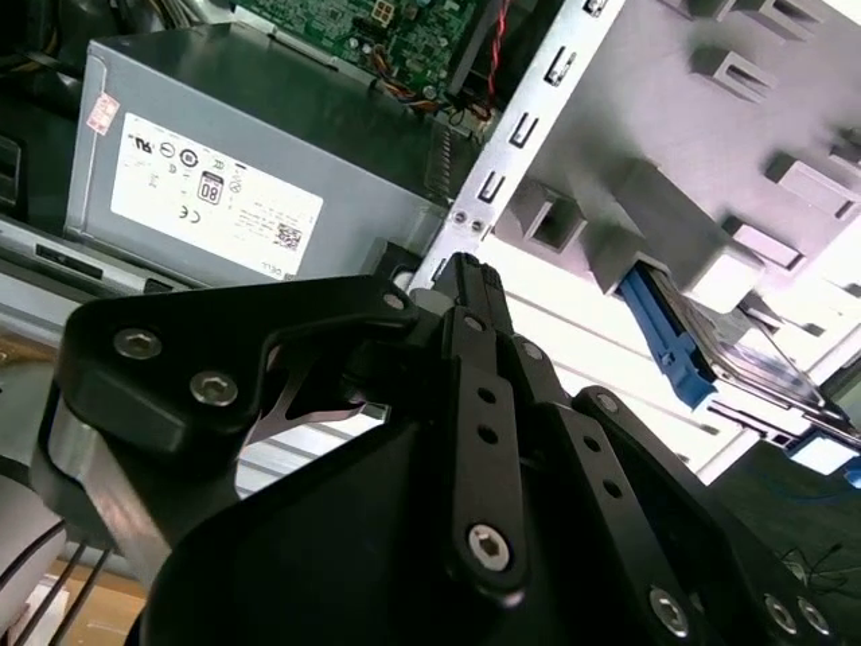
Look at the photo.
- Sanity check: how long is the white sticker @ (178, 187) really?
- Approx. 3.0 in
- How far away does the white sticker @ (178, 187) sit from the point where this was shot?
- Approx. 8.2 in
